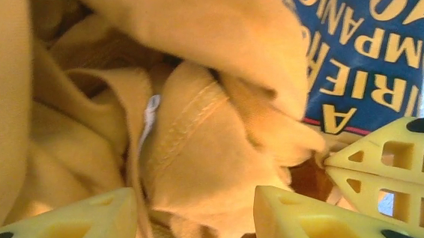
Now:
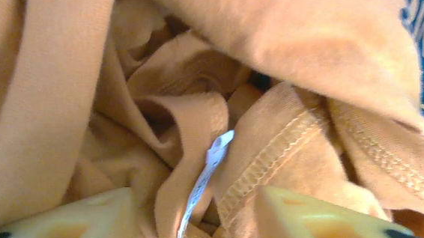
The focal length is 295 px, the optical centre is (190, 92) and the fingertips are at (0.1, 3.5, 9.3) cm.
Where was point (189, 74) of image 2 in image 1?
[107, 53]
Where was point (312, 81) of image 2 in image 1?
[194, 50]
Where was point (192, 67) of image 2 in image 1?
[109, 47]
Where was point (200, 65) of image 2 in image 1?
[116, 45]
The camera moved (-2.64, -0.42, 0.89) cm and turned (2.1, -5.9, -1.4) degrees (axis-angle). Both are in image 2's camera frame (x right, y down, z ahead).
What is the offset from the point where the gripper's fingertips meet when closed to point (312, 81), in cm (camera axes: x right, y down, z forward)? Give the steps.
Match in image 1: (194, 50)
Lens distortion: small
Without the rotation = (194, 50) rotated by (-2.1, 5.9, 1.4) degrees = (225, 61)
Shift in x = 225 - 312 = -87 px
Pixels from centre = 225 - 190 = 35 px
Depth = (focal length × move right - pixels from centre × move ahead) / shift = (295 × (-2.64) - 35 × 0.89) / (-87) = (-778.8 - 31.15) / (-87) = -809.95 / (-87) = 9.3 cm
Right of the camera = (x - centre x) × depth / focal length = (312 - 190) × 9.3 / 295 = 3.8 cm
Down from the camera = (y - centre y) × depth / focal length = (81 - 92) × 9.3 / 295 = -0.3 cm
From the fingertips = (right, down, depth) - fingertips = (3.8, -0.3, 9.3) - (0.1, 3.5, 9.3) = (3.7, -3.8, 0.0) cm
Between the fingers? no
